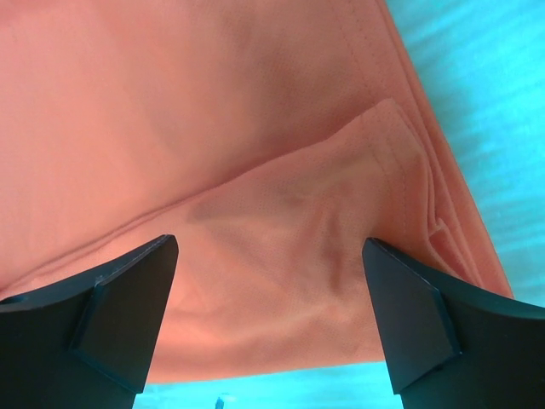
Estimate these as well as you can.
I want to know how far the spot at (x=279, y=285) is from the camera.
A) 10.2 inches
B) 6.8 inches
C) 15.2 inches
B

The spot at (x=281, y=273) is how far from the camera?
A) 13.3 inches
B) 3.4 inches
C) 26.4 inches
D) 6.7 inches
D

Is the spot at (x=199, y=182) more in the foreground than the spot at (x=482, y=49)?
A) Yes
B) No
B

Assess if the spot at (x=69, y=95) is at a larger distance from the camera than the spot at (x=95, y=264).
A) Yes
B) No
B

